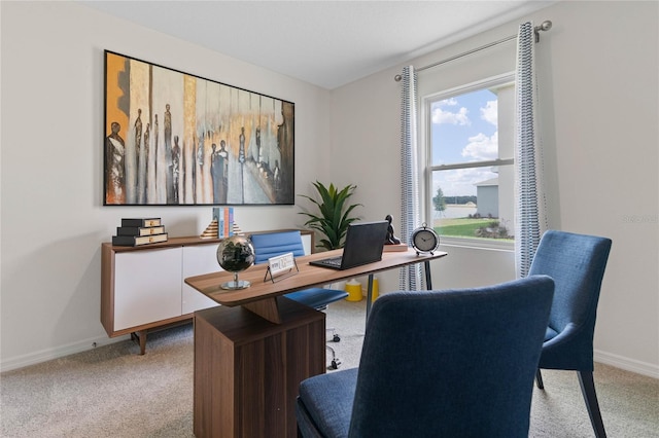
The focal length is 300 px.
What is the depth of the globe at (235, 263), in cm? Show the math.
Edges: (236, 235), (236, 290)
True size ~ 23.4 cm
Size in pixels = 290 - 235 = 55 px
Distance = focal length * true size / size in pixels = 300 * 23.4 / 55 = 127.6 cm
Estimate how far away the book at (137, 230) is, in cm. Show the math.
Edges: (116, 231), (164, 230)
True size ~ 35.3 cm
Size in pixels = sqrt((164 - 116)**2 + (231 - 230)**2) = 48 px
Distance = focal length * true size / size in pixels = 300 * 35.3 / 48 = 220.6 cm
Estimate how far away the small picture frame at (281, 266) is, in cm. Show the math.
Edges: (263, 280), (298, 269)
True size ~ 18.1 cm
Size in pixels = sqrt((298 - 263)**2 + (280 - 269)**2) = 37 px
Distance = focal length * true size / size in pixels = 300 * 18.1 / 37 = 146.8 cm
